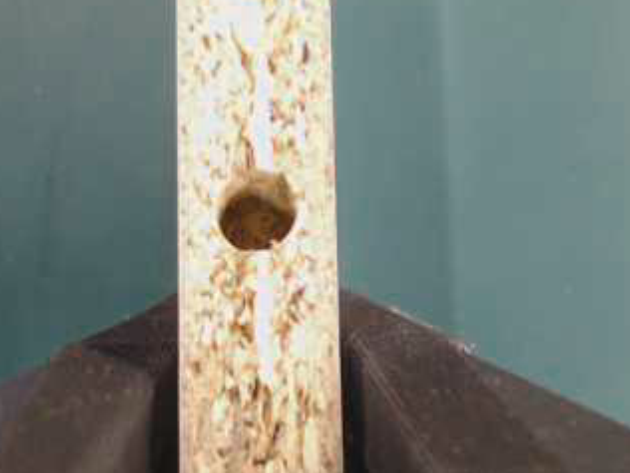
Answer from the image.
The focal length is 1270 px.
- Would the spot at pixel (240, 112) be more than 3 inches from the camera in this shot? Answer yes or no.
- Yes
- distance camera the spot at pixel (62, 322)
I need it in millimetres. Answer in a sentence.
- The estimated depth of the spot at pixel (62, 322) from the camera is 173 millimetres.
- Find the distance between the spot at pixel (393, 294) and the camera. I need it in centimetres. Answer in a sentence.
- The range from the camera to the spot at pixel (393, 294) is 17.6 centimetres.
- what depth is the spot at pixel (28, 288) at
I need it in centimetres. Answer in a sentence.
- The camera sees the spot at pixel (28, 288) at a depth of 17.4 centimetres.
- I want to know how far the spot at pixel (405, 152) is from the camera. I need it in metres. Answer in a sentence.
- In camera coordinates, the spot at pixel (405, 152) has a depth of 0.180 metres.
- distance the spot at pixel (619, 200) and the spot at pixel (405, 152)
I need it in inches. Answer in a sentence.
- Measured point to point, the spot at pixel (619, 200) and the spot at pixel (405, 152) are 1.2 inches apart.
